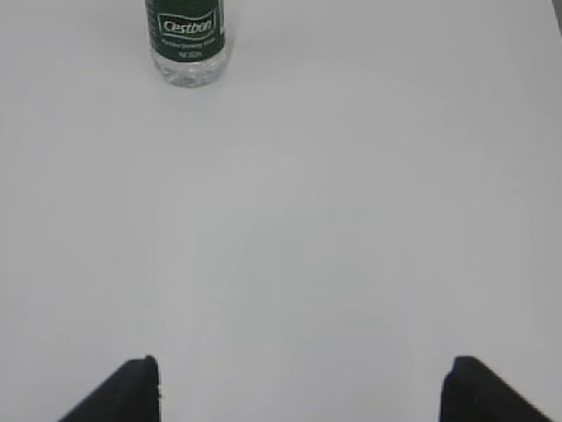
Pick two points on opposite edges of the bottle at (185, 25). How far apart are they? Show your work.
True span ≈ 5.5 cm
Edge pixels: (149, 28), (223, 22)
Span in the image = √((223 - 149)² + (28 - 22)²) = 74 px
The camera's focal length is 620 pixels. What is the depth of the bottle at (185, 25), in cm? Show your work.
Distance from the camera = focal length × true span / span in the image = 620 × 5.5 / 74 = 46.1 cm
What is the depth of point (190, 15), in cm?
44.2
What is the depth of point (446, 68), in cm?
53.6
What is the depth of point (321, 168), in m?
0.459
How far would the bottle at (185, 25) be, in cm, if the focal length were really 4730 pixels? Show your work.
Distance from the camera = focal length × true span / span in the image = 4730 × 5.5 / 74 = 351.6 cm
